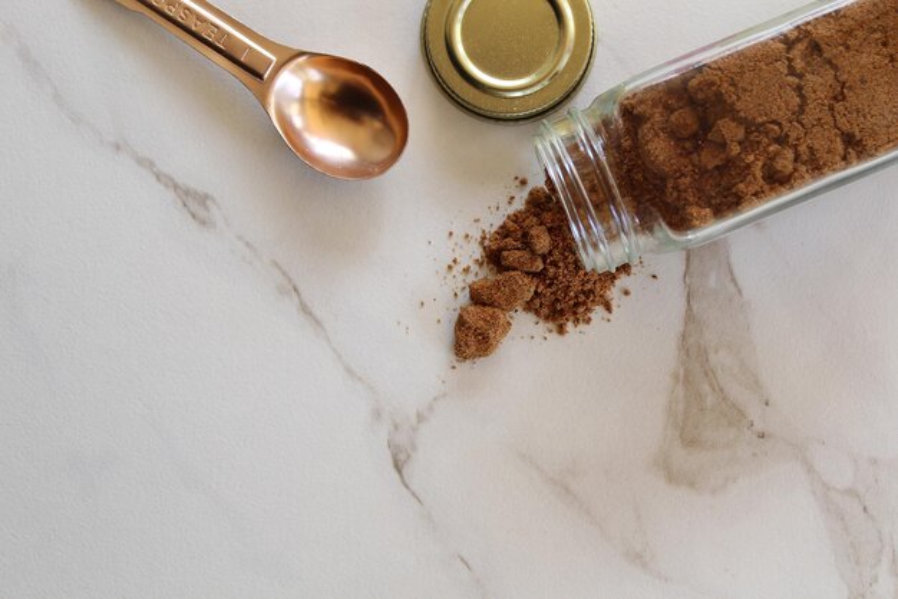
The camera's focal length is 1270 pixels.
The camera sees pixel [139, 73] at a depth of 34 cm.
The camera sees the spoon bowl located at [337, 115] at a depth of 33 cm.
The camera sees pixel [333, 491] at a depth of 34 cm.
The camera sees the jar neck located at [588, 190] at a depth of 31 cm.
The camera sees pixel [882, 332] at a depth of 34 cm.
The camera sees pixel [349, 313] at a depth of 34 cm.
